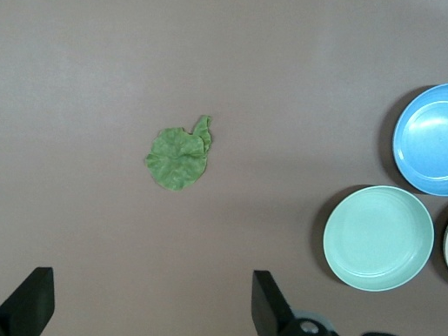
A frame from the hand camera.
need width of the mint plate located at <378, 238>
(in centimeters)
19.9
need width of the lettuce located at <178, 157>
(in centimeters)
11.9
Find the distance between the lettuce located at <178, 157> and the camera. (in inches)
24.0
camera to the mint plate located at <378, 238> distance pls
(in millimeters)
622
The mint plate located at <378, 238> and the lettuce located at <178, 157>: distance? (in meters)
0.403
